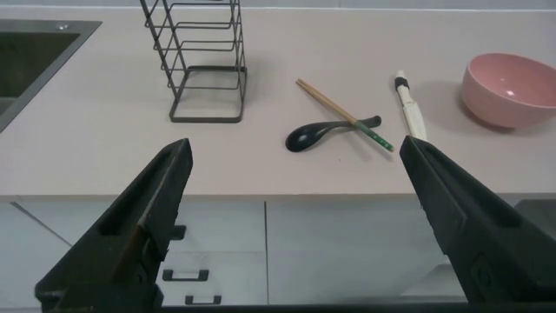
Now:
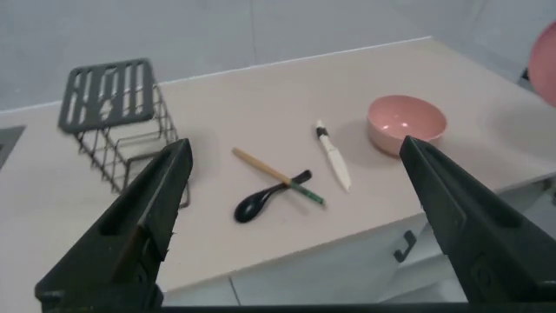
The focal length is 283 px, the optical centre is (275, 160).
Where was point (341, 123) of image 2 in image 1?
[427, 80]
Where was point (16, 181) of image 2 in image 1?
[84, 66]
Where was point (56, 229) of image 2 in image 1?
[109, 114]
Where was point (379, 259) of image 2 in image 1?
[428, 243]
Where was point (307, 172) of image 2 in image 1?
[378, 118]
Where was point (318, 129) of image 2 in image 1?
[397, 79]
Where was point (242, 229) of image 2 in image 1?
[290, 157]
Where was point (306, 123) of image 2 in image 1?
[385, 72]
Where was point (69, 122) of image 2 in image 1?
out of view
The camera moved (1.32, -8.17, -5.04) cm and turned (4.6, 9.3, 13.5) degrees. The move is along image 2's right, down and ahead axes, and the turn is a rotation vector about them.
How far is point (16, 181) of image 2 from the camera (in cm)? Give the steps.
Same point in image 1: (84, 66)
Lens distortion: small
Without the rotation = (84, 66) rotated by (-4.6, -9.3, -13.5) degrees = (-4, 137)
Parallax in y = 137 − 181 = -44 px
Pixels from centre = 137 − 160 = -23 px
Depth = (focal length × move down − pixels from centre × move ahead) ÷ parallax = (283 × (-8.17) − (-23) × (-5.04)) ÷ (-44) = (-2312.11 − 115.92) ÷ (-44) = -2428.03 ÷ (-44) = 55.2 cm
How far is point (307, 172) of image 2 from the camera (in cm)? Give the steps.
Same point in image 1: (378, 118)
Lens distortion: small
Without the rotation = (378, 118) rotated by (-4.6, -9.3, -13.5) degrees = (319, 126)
Parallax in y = 126 − 172 = -46 px
Pixels from centre = 126 − 160 = -34 px
Depth = (focal length × move down − pixels from centre × move ahead) ÷ parallax = (283 × (-8.17) − (-34) × (-5.04)) ÷ (-46) = (-2312.11 − 171.36) ÷ (-46) = -2483.47 ÷ (-46) = 54.0 cm
